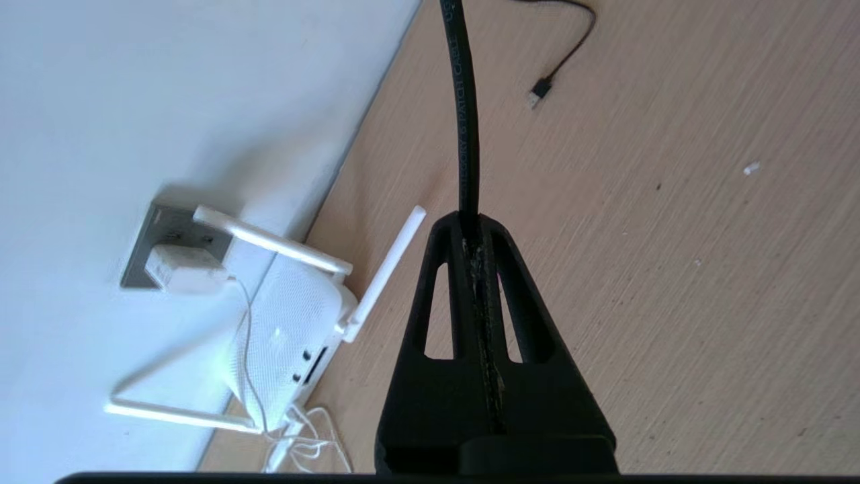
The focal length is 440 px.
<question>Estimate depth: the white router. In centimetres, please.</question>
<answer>48.2 cm</answer>
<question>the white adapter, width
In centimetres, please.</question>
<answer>4.6 cm</answer>
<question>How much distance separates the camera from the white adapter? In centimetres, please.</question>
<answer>38.6 cm</answer>
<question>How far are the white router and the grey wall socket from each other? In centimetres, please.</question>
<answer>16.4 cm</answer>
